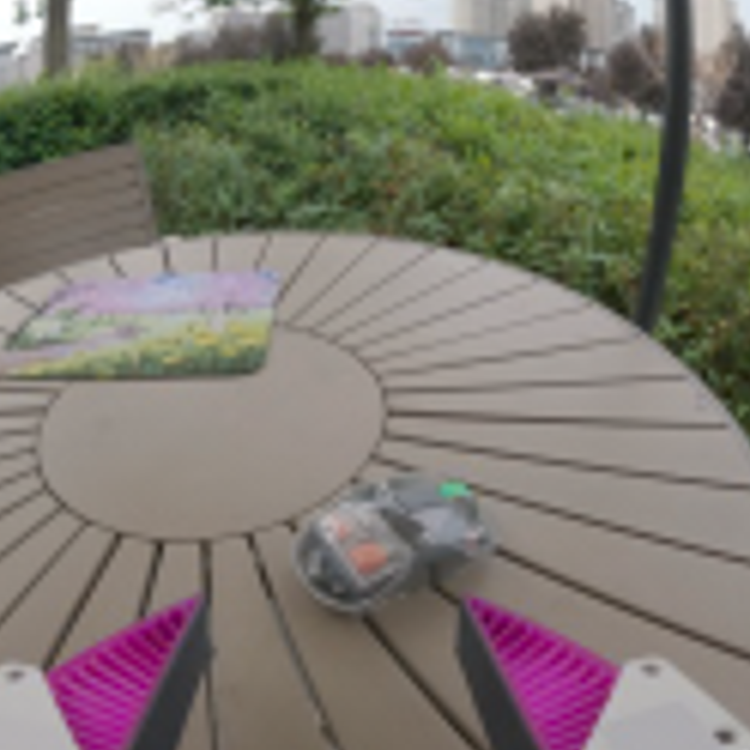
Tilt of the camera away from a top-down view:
58°
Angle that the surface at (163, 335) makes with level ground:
1°
